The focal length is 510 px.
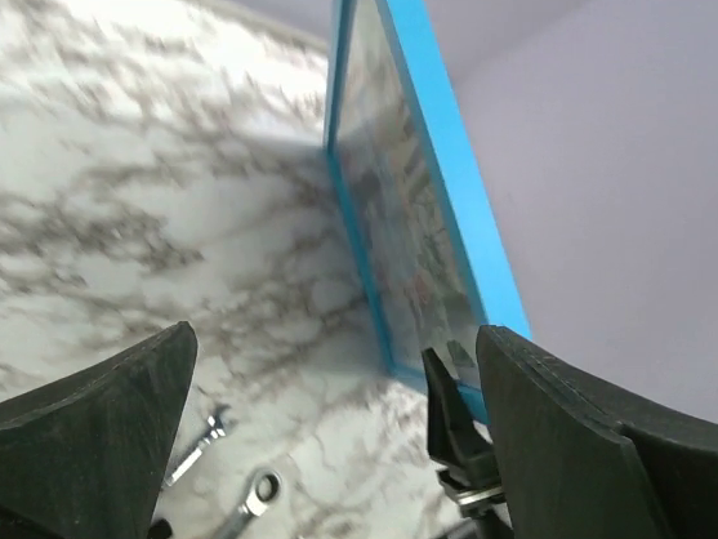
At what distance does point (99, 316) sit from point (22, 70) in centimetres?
23.6

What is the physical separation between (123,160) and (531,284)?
67.8cm

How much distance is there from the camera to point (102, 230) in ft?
1.533

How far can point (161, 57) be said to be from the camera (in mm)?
567

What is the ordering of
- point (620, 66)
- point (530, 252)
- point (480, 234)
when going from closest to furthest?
point (480, 234) < point (620, 66) < point (530, 252)

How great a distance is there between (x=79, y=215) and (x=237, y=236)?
164 mm

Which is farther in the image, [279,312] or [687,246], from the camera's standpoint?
[687,246]

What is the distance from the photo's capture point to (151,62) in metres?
0.556

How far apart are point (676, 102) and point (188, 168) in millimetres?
691

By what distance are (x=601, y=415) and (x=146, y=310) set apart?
0.462m

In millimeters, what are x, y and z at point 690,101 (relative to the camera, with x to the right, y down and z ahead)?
(479, -243, 723)

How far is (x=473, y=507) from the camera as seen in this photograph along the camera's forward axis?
0.955 ft

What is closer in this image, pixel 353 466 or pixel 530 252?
pixel 353 466

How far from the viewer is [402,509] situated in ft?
2.066

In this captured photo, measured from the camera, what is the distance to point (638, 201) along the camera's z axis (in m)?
0.772

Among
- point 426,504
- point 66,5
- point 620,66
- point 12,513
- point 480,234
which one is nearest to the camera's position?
point 12,513

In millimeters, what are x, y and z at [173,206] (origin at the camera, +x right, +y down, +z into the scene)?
(-193, -65, 525)

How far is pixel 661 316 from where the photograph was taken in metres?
0.751

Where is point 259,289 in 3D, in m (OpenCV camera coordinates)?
(-0.112, 0.023, 0.571)

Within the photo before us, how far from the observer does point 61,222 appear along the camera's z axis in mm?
444

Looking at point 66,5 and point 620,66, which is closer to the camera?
point 66,5

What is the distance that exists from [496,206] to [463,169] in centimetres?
71.3

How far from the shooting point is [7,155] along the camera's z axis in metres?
0.429
